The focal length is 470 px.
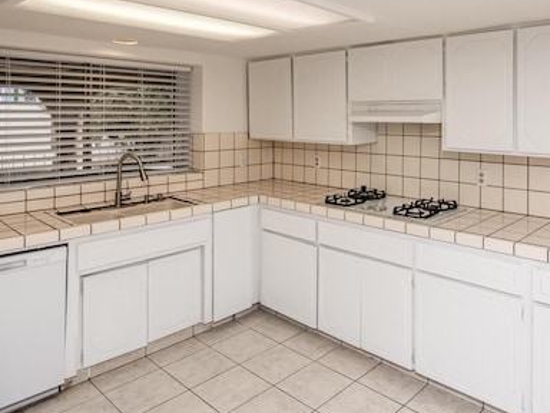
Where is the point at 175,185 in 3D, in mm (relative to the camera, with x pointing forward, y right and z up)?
(3708, -739, 167)

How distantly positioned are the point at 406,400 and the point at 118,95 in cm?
276

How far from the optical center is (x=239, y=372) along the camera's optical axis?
2.90m

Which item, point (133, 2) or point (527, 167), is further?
point (527, 167)

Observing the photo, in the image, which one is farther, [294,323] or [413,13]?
[294,323]

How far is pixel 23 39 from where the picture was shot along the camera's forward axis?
9.54 ft

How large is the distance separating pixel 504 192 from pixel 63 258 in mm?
2495

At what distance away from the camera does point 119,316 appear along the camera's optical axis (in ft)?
9.68

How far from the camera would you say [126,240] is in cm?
290

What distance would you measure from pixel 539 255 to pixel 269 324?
205 cm

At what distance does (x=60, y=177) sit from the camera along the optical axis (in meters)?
3.29

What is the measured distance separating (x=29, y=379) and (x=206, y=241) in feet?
3.89

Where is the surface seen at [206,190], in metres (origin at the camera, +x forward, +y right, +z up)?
(3.82, -0.52, 0.14)

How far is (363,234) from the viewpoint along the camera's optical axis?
2.77 m

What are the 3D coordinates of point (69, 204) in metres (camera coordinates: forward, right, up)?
(3.26, -1.31, 0.03)

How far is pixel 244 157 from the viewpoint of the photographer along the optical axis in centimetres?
407

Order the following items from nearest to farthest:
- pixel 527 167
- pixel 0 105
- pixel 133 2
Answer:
1. pixel 133 2
2. pixel 527 167
3. pixel 0 105

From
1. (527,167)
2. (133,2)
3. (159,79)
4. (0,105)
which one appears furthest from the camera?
(159,79)

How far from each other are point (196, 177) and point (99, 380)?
1565 mm

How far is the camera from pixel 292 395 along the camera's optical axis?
263 cm

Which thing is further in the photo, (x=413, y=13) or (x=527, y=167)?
(x=527, y=167)

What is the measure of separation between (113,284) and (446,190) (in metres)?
2.11

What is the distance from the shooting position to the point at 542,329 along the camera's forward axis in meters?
2.00
